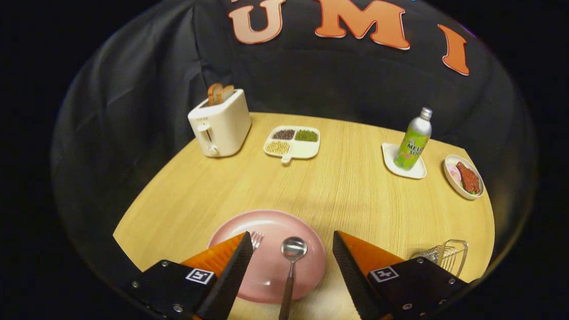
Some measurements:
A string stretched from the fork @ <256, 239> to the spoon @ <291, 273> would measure 9.3 centimeters.
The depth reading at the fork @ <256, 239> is 26.3 centimeters.
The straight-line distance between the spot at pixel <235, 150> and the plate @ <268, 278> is 38.6 centimeters.
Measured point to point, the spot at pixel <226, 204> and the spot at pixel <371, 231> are 30.6 centimeters apart.
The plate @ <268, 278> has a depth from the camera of 20.3 centimeters.
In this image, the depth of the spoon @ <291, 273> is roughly 20.5 centimeters.
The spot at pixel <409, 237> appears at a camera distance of 22.1 centimeters.
